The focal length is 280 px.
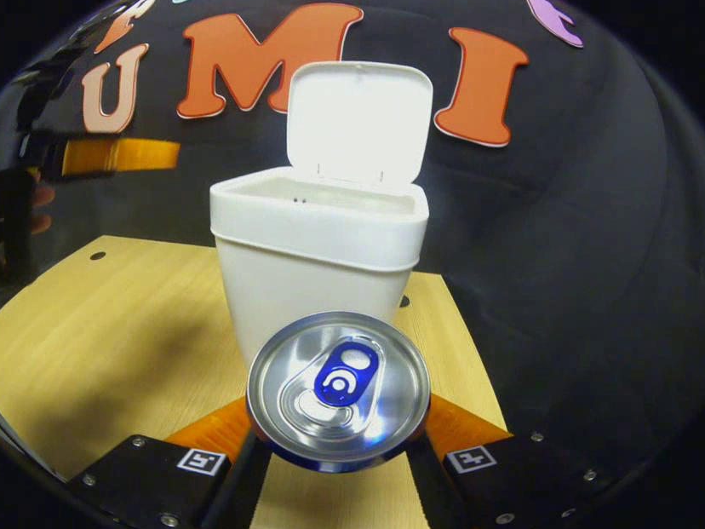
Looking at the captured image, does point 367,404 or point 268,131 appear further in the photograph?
point 268,131

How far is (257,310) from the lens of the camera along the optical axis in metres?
0.253

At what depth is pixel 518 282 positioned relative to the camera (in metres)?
0.547

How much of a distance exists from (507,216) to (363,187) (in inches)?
14.44

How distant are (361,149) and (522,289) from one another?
488 mm

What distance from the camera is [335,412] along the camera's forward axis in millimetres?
89

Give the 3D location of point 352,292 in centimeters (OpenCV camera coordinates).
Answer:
(0.0, 2.5, 21.3)

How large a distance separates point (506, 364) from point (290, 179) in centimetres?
66.4

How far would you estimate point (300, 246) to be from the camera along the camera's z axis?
0.655 feet

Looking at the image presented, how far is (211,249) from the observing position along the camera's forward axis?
0.644m

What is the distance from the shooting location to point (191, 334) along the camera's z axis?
0.378 meters

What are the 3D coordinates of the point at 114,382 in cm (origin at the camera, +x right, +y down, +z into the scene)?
(-34.9, 19.6, 24.8)

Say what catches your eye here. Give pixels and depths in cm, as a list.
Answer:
- bin (318, 249): 19.7 cm
- tabletop (110, 342): 31.1 cm
- pop can (338, 389): 9.1 cm

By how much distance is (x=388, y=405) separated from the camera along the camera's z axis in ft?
0.300

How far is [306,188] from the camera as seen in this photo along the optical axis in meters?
0.351

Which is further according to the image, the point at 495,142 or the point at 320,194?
the point at 495,142

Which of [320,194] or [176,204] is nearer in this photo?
[320,194]

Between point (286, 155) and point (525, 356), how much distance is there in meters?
0.732
